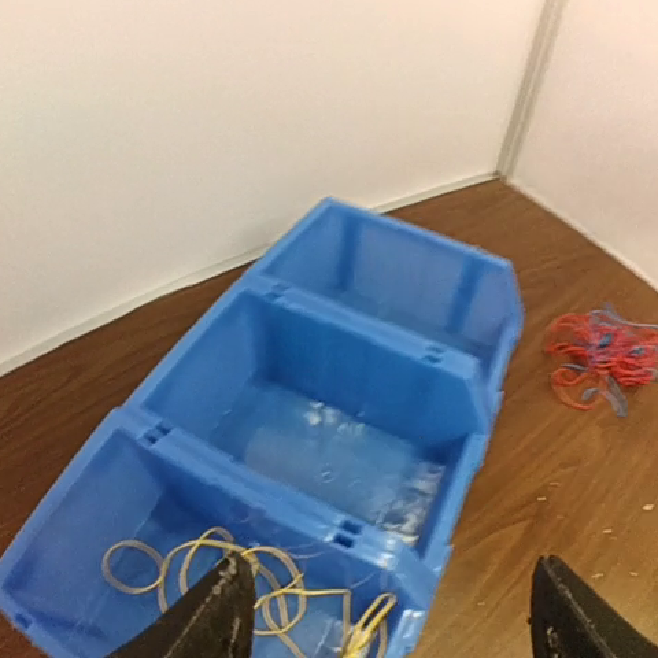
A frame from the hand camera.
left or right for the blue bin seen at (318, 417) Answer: For the blue bin seen at (318, 417), it's left.
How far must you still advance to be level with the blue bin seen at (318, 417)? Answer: Looks like 29.0 centimetres.
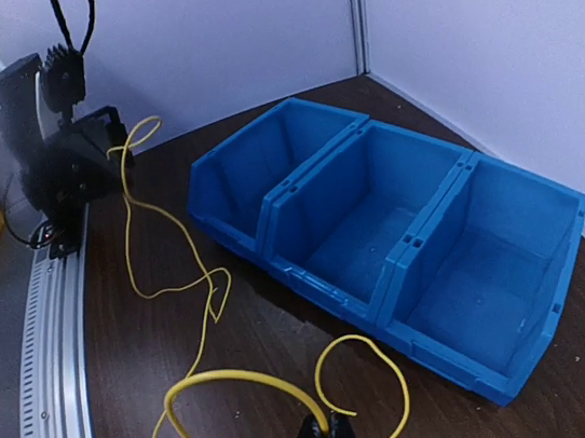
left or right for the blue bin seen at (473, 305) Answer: For the blue bin seen at (473, 305), it's right.
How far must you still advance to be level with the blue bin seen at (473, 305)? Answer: Looks like 26.7 centimetres.
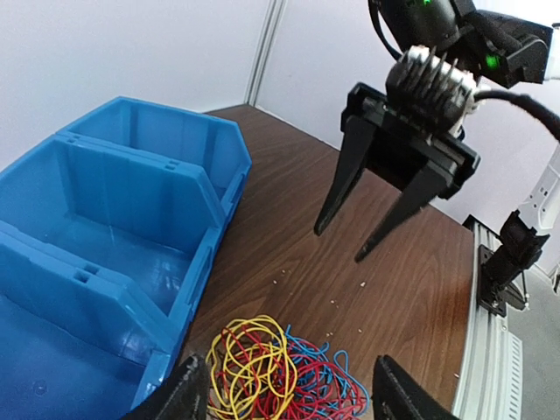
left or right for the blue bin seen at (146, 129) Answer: For the blue bin seen at (146, 129), it's left.
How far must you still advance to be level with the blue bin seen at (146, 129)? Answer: Looks like 36.6 centimetres.
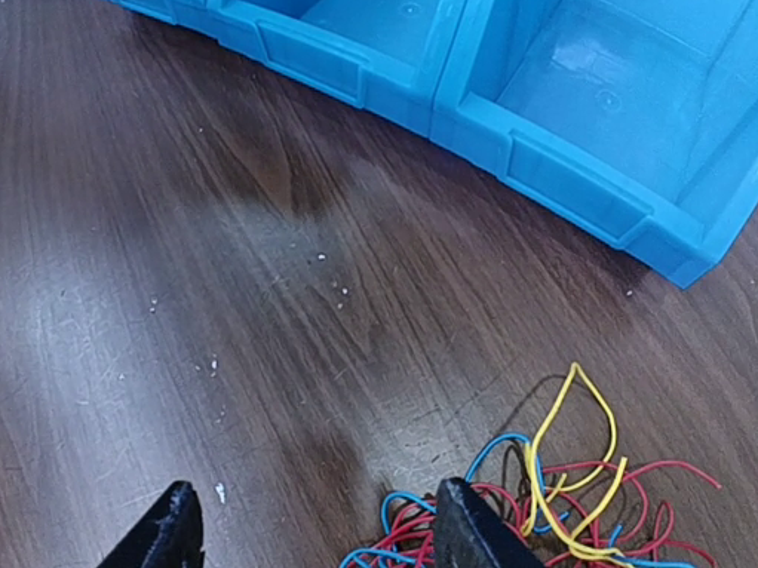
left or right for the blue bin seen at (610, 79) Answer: For the blue bin seen at (610, 79), it's right.
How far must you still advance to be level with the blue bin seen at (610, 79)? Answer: Looks like 23.8 centimetres.
